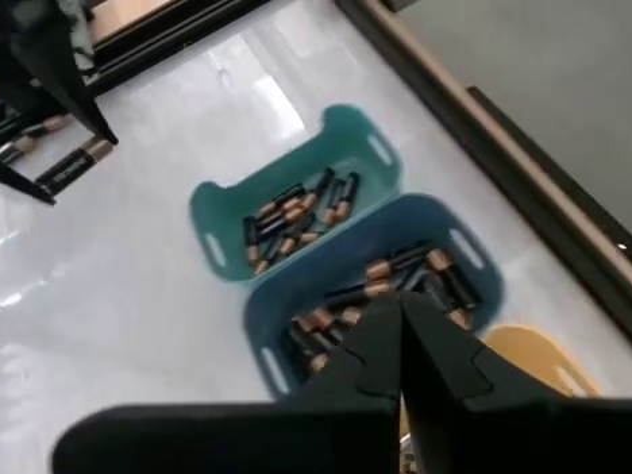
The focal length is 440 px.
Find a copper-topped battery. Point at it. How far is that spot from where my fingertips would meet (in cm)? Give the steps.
Where the fingertips would meet: at (396, 315), depth ≈ 10.9 cm
Copper-topped battery: at (469, 299), depth ≈ 29.9 cm
Ahead = object depth - fingertip depth = 29.9 - 10.9 = 19.0 cm
Right of the fingertips ≈ 6.8 cm
Down from the fingertips ≈ 2.2 cm
Total distance = sqrt(ahead^2 + right^2 + down^2) = sqrt(19.0^2 + 6.8^2 + 2.2^2) = 20.3 cm
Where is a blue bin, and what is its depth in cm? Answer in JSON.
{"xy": [415, 218], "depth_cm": 31.1}
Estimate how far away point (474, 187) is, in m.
0.36
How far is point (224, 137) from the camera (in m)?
0.44
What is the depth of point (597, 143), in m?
1.30
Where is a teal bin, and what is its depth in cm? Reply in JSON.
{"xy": [349, 147], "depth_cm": 37.3}
